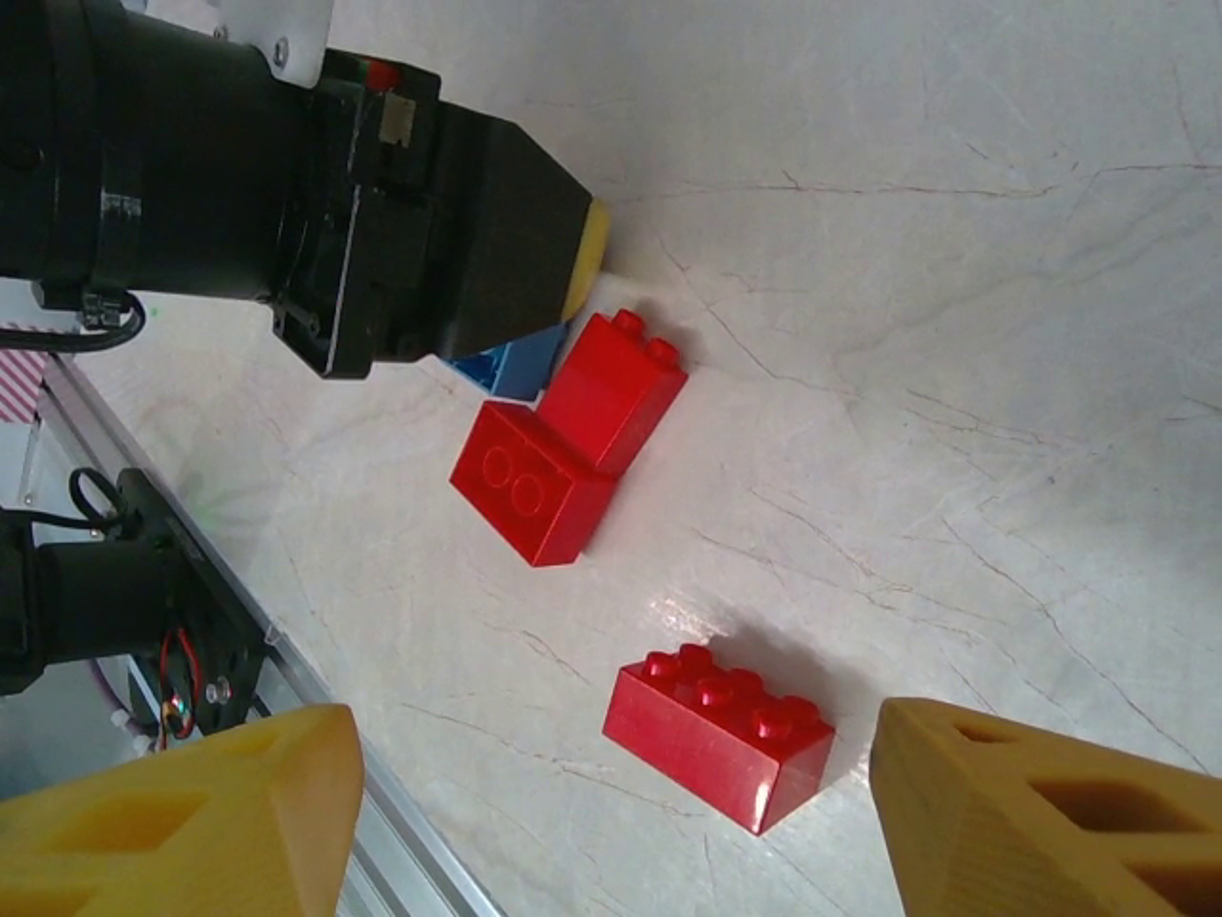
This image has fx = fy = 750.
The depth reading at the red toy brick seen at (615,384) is 21.9 centimetres.
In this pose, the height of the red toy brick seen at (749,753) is 3.1 centimetres.
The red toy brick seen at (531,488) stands 2.3 centimetres high.
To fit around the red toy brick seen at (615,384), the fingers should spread 3.4 centimetres.
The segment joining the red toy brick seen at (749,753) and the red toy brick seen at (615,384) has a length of 10.5 centimetres.
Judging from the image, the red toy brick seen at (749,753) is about 5.5 centimetres long.
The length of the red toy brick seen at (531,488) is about 5.1 centimetres.
